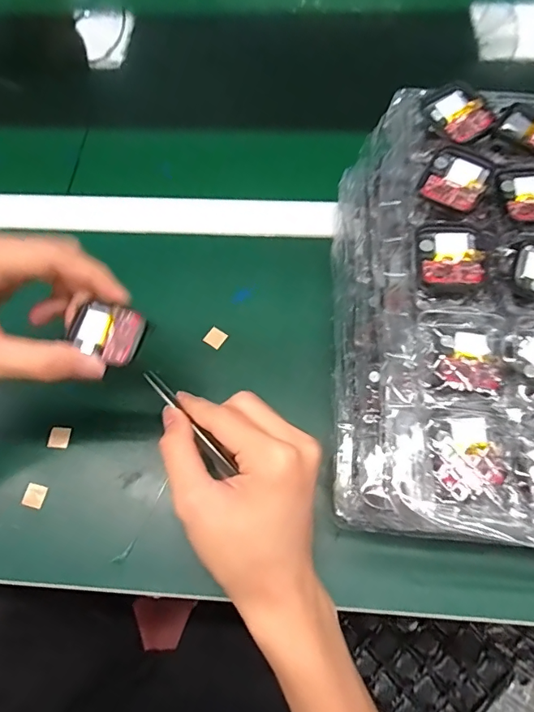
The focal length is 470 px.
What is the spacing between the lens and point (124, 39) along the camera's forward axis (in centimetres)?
124.2

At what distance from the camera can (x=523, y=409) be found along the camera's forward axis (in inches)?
9.28

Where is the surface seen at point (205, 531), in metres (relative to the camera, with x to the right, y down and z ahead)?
(-0.034, 0.097, 0.259)

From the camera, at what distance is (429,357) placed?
0.832 feet

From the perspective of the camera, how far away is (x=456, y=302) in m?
0.259

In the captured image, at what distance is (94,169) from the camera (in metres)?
0.483

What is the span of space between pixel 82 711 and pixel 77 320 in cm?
39.0

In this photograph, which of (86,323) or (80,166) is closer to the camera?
(86,323)

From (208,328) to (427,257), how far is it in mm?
193

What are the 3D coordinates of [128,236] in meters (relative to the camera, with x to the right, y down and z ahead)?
(-0.129, -0.111, 0.434)

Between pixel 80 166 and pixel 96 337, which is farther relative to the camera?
pixel 80 166

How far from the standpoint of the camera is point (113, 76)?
130.7 cm

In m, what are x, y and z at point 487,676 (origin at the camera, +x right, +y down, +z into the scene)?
(0.390, 0.569, 0.827)

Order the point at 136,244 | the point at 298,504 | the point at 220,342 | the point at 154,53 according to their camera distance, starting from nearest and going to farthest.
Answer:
the point at 298,504 < the point at 220,342 < the point at 136,244 < the point at 154,53

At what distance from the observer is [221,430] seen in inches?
10.86

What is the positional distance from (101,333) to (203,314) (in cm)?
12.9

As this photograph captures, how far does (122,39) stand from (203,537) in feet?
4.597

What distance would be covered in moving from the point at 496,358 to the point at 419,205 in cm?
10.3

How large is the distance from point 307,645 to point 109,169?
0.461 m

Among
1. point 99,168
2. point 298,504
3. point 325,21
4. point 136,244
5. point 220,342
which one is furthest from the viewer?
point 325,21

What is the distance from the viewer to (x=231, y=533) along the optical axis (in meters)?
0.256

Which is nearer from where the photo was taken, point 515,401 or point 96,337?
point 515,401

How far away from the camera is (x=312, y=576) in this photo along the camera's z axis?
28.2 centimetres
